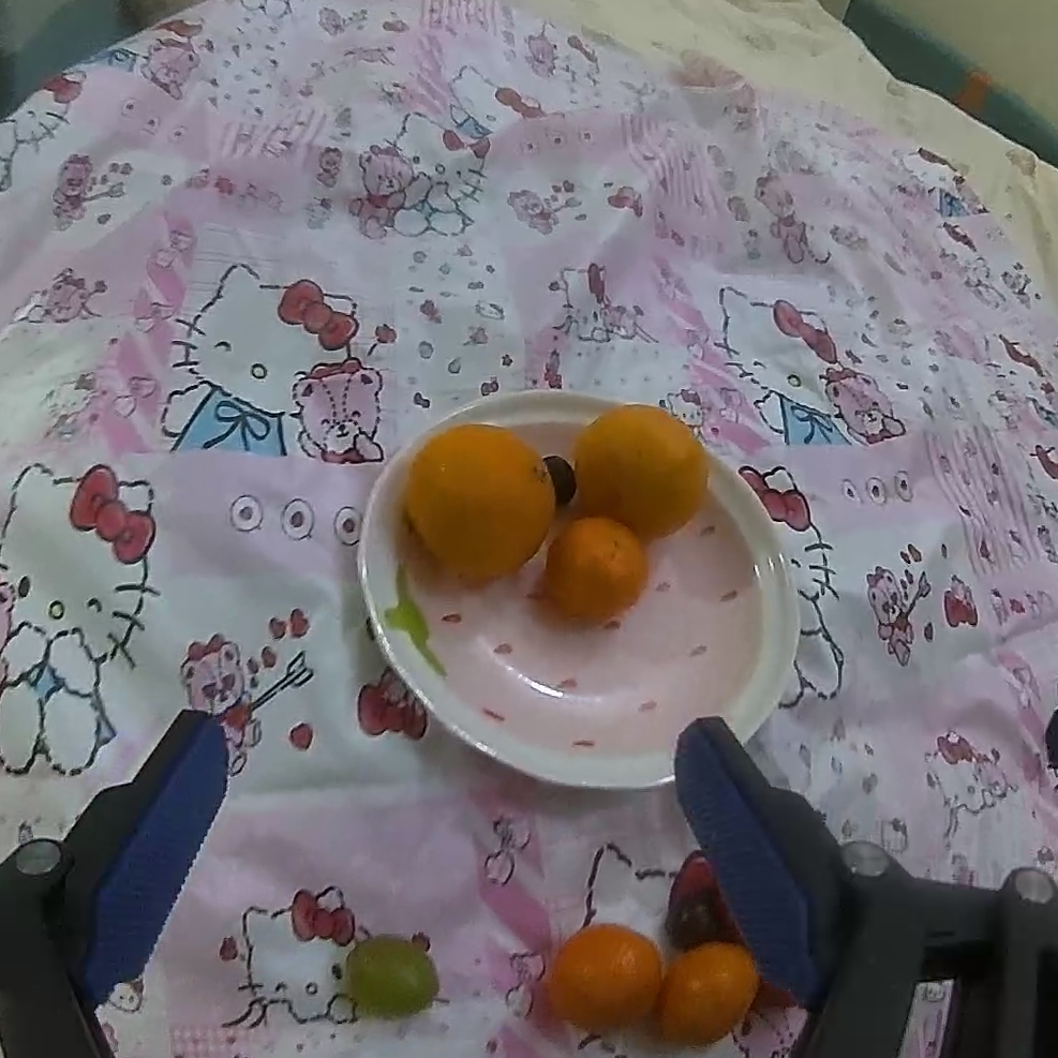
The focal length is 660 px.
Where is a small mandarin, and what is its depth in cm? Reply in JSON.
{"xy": [596, 570], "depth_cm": 26.9}
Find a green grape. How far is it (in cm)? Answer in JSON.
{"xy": [392, 975], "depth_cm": 18.6}
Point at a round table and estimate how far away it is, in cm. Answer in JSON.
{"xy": [339, 182], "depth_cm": 37.5}
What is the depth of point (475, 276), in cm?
37.1
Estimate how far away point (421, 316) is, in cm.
34.4
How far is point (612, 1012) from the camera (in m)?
0.180
